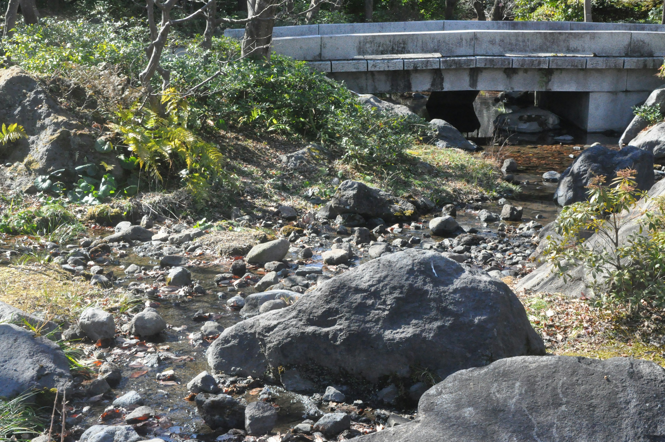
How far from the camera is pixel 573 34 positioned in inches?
632

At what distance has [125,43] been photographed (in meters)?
10.7

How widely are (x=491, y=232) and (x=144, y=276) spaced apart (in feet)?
15.5

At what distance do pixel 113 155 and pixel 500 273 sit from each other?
5.81m

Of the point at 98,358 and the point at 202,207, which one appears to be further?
the point at 202,207

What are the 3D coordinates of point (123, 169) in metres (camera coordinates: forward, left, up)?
(8.70, 3.08, 0.76)

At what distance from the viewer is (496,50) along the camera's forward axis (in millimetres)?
16158

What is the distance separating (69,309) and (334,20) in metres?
18.0

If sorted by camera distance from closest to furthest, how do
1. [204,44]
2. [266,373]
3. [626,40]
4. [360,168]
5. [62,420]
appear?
1. [62,420]
2. [266,373]
3. [360,168]
4. [204,44]
5. [626,40]

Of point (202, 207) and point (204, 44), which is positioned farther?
point (204, 44)

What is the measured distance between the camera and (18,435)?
3.33 metres

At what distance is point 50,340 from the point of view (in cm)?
402

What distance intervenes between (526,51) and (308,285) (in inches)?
504

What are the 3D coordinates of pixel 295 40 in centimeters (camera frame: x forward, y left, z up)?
(1505, 94, 460)

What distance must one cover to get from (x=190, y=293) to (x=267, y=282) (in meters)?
0.76

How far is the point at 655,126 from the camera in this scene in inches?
510

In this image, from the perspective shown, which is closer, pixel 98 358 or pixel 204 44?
pixel 98 358

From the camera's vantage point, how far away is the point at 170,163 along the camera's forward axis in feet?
28.0

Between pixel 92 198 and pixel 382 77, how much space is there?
9549 millimetres

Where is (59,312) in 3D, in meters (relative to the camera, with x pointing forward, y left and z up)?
(4.94, 2.28, -0.76)

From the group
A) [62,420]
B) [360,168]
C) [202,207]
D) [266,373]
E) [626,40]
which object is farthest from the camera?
[626,40]

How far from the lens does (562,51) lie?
16221 millimetres

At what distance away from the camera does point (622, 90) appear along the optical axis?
16251 millimetres
